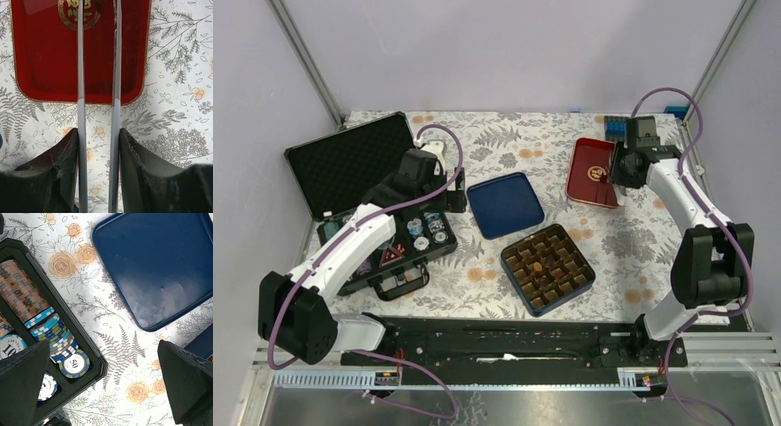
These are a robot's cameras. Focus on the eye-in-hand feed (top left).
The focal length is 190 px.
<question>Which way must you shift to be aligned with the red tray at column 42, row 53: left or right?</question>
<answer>left</answer>
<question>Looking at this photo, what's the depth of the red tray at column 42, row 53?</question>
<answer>approx. 0.260 meters</answer>
